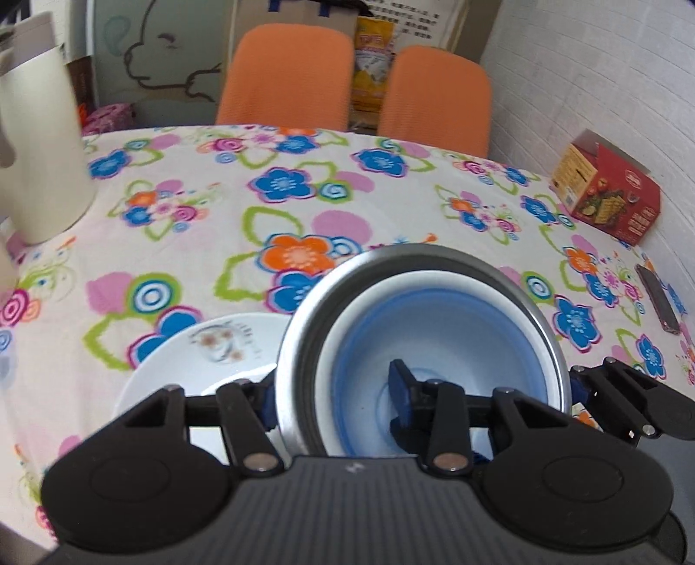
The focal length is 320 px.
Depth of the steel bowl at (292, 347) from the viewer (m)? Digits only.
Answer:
0.115
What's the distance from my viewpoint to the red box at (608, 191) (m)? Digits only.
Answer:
0.454
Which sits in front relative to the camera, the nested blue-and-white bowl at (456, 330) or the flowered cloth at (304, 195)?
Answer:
nested blue-and-white bowl
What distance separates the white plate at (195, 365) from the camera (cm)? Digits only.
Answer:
19.1
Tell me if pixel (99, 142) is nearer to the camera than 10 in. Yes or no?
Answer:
no
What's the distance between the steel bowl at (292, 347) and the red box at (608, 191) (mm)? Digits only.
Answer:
632
